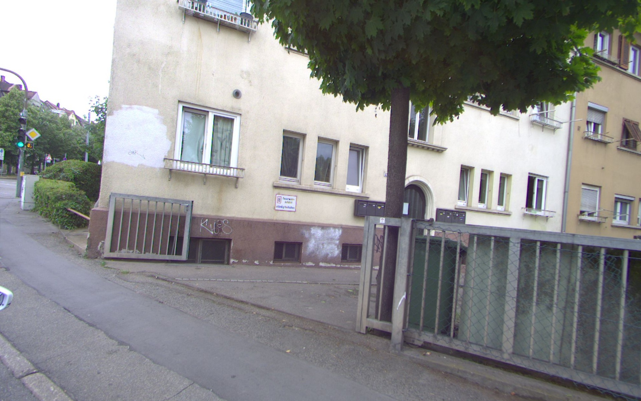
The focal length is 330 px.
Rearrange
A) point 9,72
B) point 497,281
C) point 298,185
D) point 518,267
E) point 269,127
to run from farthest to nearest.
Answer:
point 9,72 > point 298,185 > point 269,127 > point 497,281 > point 518,267

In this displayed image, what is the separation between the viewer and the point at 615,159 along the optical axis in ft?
42.3

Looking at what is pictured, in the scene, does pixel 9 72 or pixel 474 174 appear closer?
pixel 474 174

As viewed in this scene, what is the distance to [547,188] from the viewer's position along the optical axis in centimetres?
1147

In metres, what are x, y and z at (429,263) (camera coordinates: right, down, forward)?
(1.05, 0.51, 3.24)

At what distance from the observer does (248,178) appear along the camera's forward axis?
6.98m

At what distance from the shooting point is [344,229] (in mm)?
7890

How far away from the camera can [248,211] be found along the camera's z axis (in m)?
7.03

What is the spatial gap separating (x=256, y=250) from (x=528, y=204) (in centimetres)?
1102

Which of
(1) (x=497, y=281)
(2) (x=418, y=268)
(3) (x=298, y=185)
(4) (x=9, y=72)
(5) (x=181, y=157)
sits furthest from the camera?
(4) (x=9, y=72)

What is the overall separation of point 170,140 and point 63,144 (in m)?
66.7

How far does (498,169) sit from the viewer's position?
10251 millimetres

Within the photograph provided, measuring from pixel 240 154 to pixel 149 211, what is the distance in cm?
204

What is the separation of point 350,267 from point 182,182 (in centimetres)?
419

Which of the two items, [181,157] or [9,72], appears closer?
[181,157]

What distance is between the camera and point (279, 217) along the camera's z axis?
7.29 meters

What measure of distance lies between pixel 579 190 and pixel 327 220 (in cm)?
1032

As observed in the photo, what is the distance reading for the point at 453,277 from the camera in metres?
3.30

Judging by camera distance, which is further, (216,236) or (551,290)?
(216,236)

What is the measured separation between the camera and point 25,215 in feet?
31.1

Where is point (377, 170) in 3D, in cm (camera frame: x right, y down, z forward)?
(141, -96, 837)

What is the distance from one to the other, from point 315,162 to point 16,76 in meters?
16.5

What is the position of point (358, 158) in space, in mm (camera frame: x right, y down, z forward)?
(949, -1277, 8630)
